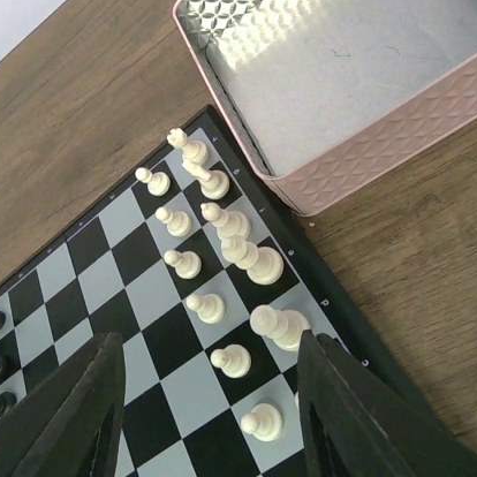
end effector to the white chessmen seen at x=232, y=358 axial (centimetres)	9
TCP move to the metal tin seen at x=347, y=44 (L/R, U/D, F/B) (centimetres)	right 9, then up 4, then forward 23
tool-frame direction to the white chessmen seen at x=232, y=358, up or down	down
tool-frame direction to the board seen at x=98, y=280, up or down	down
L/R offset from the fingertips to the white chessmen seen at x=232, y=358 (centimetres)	right 1
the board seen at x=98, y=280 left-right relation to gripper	left
